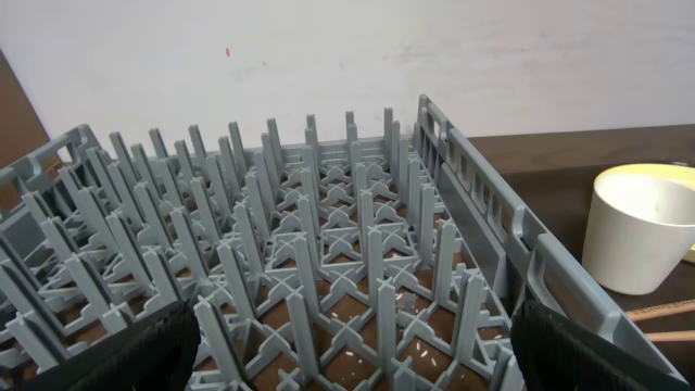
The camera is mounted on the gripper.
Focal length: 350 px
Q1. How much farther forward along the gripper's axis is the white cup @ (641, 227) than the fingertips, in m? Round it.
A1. 0.15 m.

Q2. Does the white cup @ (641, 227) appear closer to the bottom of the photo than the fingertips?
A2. No.

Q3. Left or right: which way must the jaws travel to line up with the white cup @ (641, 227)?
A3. Right.

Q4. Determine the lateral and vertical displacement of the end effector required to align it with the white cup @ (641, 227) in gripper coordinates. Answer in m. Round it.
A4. Right 0.22 m / down 0.06 m.

